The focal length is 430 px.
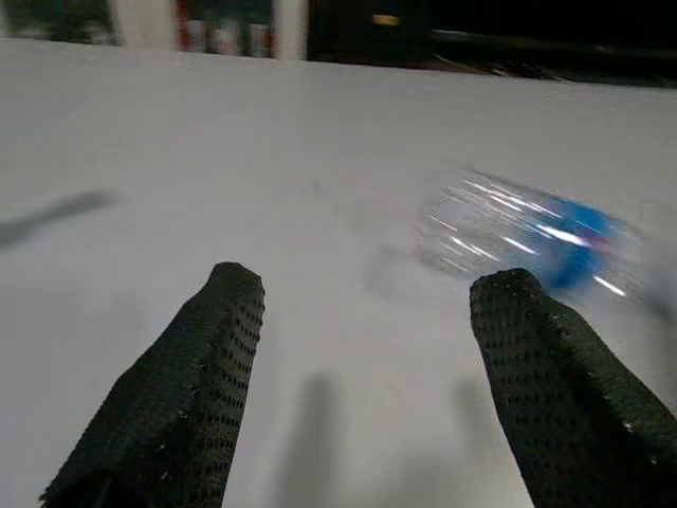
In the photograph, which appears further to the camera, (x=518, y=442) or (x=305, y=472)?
(x=305, y=472)

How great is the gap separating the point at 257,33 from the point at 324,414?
108.3cm

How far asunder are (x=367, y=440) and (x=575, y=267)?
13.8 centimetres

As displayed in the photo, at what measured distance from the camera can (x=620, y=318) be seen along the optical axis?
22.7 cm

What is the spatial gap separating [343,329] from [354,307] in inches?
0.66

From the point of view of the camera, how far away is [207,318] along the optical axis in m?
0.07

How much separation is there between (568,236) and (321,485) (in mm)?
165

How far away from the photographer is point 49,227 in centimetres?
24.6

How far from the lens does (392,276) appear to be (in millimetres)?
239

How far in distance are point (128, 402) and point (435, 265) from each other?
0.21m

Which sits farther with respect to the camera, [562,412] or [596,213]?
[596,213]

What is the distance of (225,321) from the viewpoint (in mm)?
74

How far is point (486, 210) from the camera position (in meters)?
0.22

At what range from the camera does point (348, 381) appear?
0.18 metres

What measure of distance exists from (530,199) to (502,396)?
0.16 meters

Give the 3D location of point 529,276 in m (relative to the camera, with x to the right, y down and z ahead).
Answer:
(0.040, 0.006, 0.089)

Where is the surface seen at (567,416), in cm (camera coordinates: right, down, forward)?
(3.5, 2.6, 6.6)

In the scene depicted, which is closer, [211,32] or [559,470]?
[559,470]

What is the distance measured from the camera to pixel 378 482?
0.14 metres

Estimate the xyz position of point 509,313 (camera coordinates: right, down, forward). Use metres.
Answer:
(0.034, 0.013, 0.086)

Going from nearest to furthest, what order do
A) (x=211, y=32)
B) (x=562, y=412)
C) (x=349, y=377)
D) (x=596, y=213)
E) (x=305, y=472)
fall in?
(x=562, y=412), (x=305, y=472), (x=349, y=377), (x=596, y=213), (x=211, y=32)

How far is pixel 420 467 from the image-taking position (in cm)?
15.0

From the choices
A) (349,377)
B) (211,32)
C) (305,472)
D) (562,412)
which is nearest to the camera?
(562,412)
